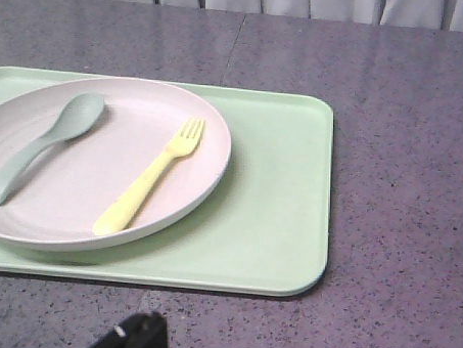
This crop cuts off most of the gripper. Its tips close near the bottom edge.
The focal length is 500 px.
the fork near (117,217) camera distance ... 39.3 centimetres
sideways move to the plate near (66,188) ... 20.4 centimetres to the left
end effector to the tray near (258,235) axial ... 26.5 centimetres
the tray near (258,235) left/right of gripper ... Left
the plate near (66,188) approach depth from the gripper tips ... 30.2 centimetres
